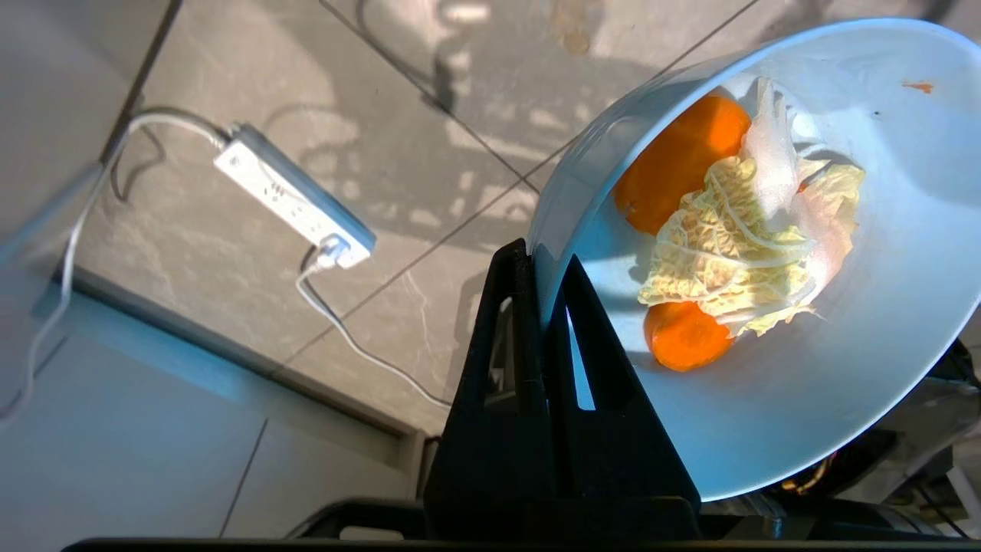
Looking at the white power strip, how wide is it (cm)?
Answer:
6.1 centimeters
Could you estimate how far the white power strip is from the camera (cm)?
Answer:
56.1 centimeters
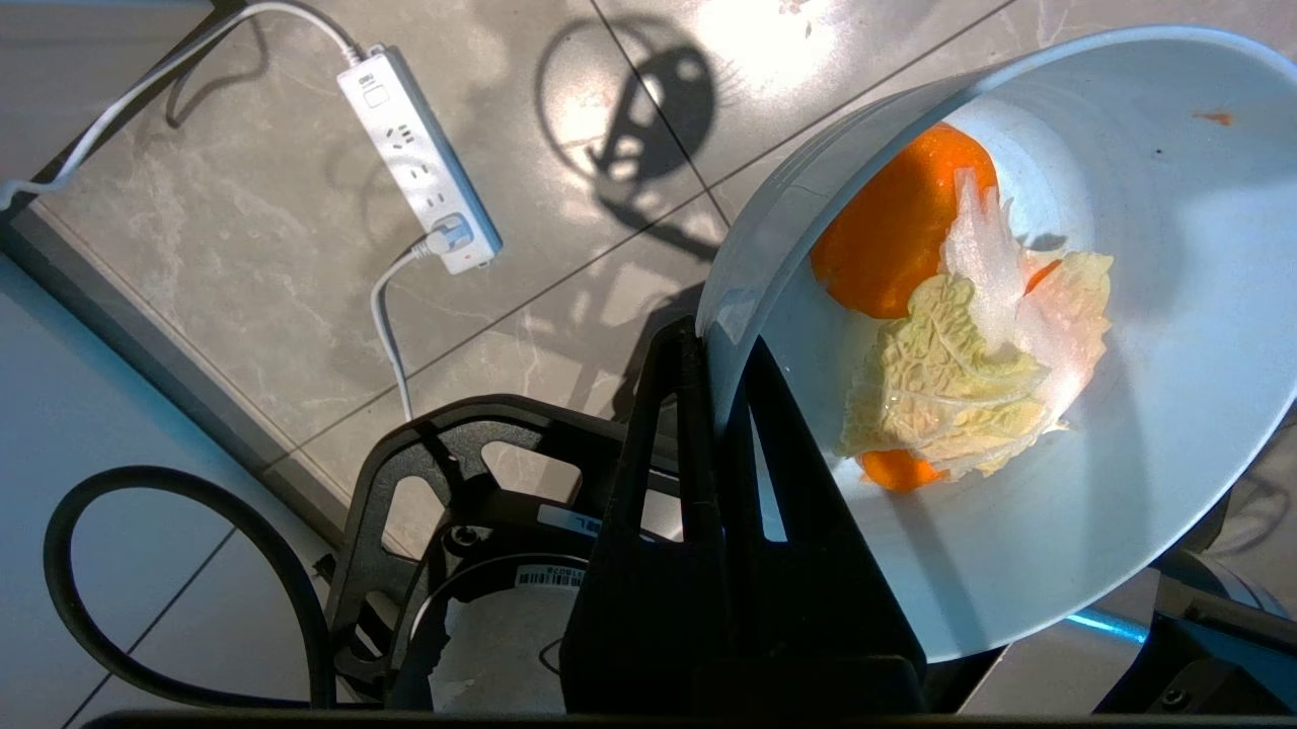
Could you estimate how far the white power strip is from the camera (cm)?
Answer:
59.4 centimeters
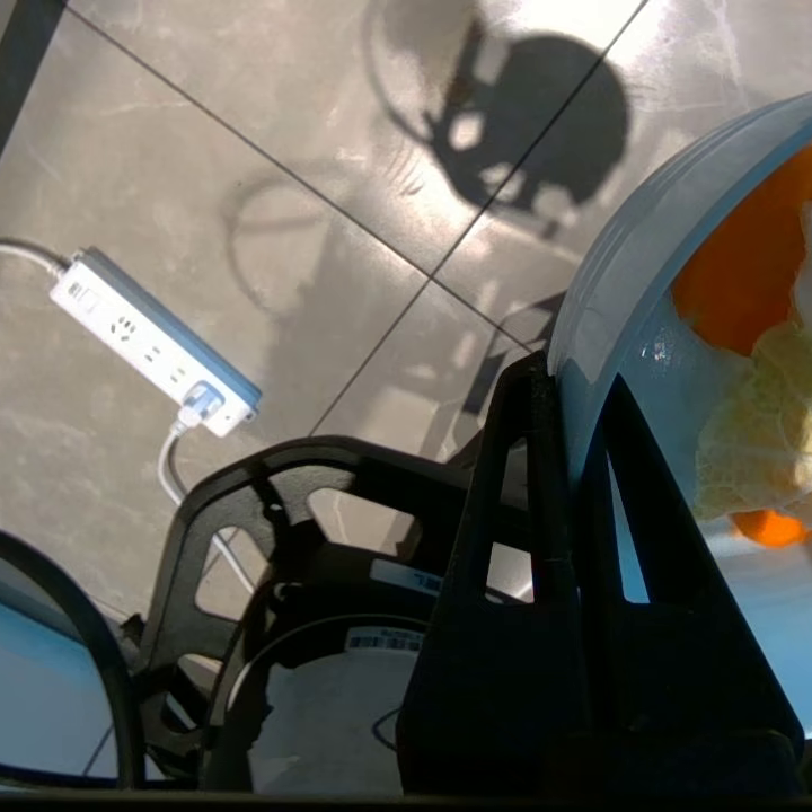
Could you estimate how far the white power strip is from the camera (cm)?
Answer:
67.4 centimeters
